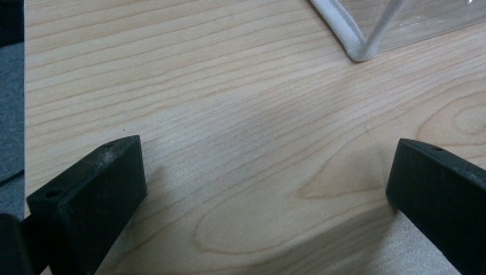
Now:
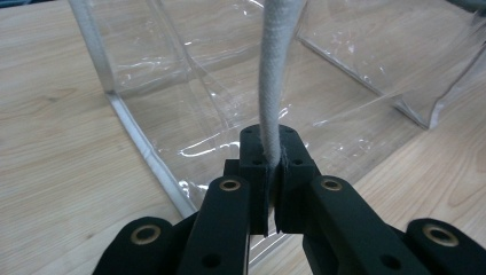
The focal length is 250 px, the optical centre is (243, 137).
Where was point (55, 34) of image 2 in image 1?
out of view
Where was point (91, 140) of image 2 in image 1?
out of view
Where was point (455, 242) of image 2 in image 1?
on the gripper
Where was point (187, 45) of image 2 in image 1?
out of view
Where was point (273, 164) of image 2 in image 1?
moved
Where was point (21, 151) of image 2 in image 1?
out of view
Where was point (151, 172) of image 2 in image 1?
out of view
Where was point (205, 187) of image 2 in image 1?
out of view
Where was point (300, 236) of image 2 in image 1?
out of view
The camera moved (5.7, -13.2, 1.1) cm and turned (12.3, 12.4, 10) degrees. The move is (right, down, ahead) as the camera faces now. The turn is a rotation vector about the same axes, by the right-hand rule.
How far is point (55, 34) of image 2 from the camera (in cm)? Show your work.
In image 1: out of view, so can't triangulate
Estimated depth ≈ 29.3 cm
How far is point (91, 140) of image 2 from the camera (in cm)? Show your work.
In image 1: out of view, so can't triangulate
Estimated depth ≈ 20.8 cm
